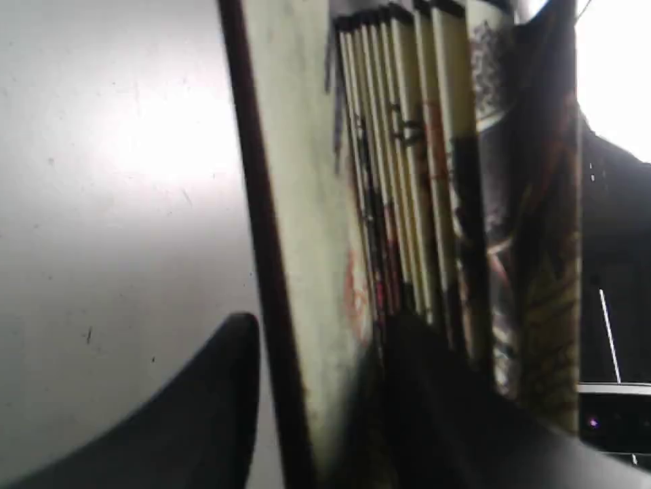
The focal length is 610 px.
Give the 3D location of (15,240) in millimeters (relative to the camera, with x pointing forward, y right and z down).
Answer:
(164, -83, -1)

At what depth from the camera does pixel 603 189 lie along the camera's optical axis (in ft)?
15.97

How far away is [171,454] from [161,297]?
188mm

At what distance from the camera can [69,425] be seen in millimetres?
180

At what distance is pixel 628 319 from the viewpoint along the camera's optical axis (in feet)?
16.18

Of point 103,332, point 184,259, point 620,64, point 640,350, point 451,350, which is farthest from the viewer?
point 640,350

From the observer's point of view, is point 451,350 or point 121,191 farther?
point 121,191

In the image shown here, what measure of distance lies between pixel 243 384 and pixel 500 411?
0.04m

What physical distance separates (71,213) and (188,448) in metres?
0.14

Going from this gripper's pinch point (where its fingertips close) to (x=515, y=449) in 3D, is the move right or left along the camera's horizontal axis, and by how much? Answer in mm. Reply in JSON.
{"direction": "right", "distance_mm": 21}

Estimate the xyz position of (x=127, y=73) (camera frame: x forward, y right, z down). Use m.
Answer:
(0.241, -0.079, -0.068)

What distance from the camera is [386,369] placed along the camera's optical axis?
0.12 meters

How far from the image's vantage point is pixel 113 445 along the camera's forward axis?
71mm

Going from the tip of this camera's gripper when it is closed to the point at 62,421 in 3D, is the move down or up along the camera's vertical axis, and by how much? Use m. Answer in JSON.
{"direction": "down", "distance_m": 0.028}

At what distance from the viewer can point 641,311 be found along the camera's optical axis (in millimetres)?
4914

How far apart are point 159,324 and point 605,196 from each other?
5.18 metres

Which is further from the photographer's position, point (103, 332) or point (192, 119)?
point (192, 119)

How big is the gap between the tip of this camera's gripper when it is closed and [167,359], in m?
0.14

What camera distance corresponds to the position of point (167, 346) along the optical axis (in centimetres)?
25.2

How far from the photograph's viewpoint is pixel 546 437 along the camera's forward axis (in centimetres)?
7.5

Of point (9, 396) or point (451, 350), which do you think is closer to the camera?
point (451, 350)

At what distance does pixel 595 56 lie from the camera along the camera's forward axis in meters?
2.44

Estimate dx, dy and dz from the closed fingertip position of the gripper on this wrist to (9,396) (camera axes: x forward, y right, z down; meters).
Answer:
(0.033, -0.080, 0.016)

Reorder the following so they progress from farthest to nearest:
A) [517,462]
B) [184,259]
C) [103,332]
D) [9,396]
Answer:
[184,259]
[103,332]
[9,396]
[517,462]

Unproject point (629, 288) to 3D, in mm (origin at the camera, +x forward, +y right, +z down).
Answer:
(4938, 2409, 347)

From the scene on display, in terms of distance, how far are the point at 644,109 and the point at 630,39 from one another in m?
0.28

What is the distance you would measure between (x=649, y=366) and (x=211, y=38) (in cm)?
521.3
